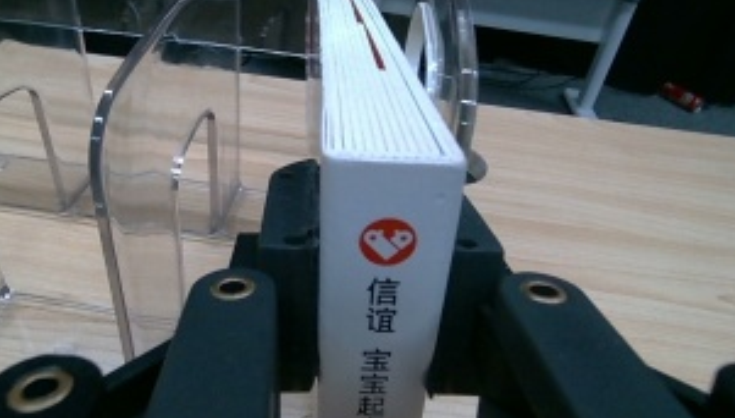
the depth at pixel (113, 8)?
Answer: 22.3 cm.
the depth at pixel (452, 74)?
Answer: 11.0 cm.
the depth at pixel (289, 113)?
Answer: 36.6 cm.
